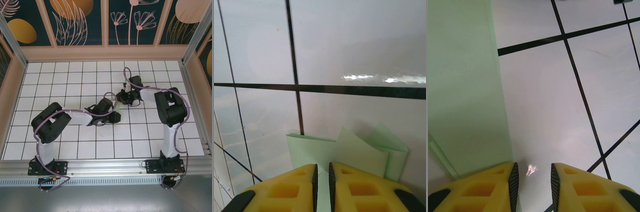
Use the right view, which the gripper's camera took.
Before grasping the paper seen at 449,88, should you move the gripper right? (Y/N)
N
